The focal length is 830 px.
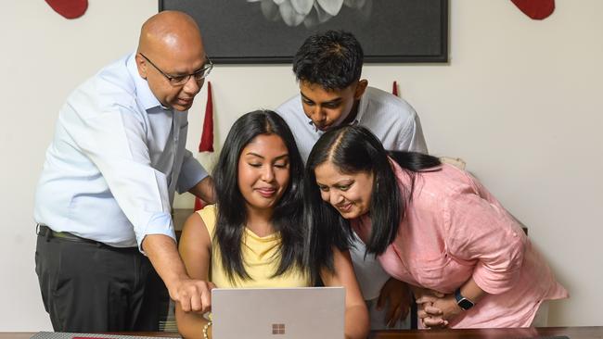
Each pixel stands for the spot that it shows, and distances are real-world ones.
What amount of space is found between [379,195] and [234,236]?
1.33ft

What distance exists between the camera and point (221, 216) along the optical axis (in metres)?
2.12

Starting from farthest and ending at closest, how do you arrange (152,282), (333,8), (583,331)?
(333,8) → (152,282) → (583,331)

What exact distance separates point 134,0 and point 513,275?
1.80m

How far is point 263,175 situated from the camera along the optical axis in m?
2.03

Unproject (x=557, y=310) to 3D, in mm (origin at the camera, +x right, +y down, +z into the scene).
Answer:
(1033, 572, 3367)

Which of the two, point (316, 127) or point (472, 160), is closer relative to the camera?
point (316, 127)

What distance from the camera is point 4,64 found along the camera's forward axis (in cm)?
318

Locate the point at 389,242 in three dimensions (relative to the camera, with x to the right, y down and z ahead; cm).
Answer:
(21, 17, 200)

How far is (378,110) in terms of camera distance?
2422mm

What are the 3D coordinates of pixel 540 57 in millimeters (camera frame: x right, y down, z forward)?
(907, -425, 3164)

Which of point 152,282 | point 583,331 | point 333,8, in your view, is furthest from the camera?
point 333,8

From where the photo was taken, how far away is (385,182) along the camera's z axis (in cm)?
194

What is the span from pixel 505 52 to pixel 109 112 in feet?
5.69

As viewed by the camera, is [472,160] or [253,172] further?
[472,160]

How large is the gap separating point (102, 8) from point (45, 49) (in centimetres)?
27

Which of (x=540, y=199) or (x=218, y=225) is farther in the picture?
(x=540, y=199)

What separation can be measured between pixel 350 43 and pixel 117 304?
0.92m

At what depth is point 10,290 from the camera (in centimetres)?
334

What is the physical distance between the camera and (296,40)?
309cm

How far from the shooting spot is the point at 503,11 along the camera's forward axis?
10.3ft

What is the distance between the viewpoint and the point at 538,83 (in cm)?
318

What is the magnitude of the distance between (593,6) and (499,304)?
1512mm
